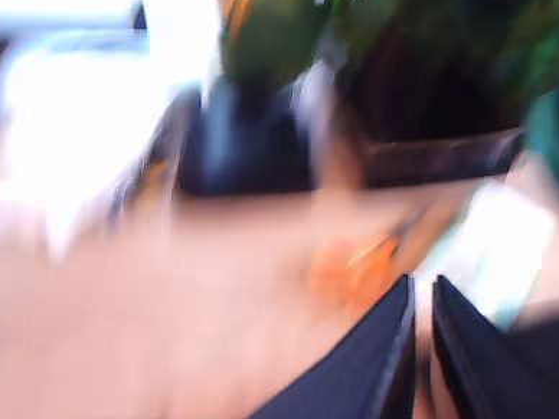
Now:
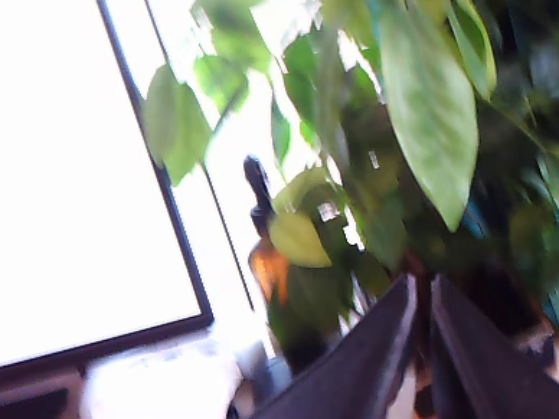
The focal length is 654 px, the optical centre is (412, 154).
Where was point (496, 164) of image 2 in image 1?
out of view
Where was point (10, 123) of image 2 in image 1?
out of view
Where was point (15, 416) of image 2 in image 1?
out of view
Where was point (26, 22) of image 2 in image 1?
out of view
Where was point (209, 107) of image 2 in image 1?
out of view
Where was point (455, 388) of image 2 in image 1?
on the gripper
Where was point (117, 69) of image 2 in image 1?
out of view
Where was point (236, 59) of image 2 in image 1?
out of view
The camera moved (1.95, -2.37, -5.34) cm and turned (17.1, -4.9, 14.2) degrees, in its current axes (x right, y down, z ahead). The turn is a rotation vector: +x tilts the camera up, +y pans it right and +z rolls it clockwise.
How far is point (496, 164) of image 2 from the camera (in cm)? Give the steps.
Match in image 1: out of view, so can't triangulate
Depth by eye ≈ 44.3 cm
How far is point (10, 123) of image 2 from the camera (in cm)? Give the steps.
Match in image 1: out of view, so can't triangulate
Depth by eye ≈ 41.4 cm
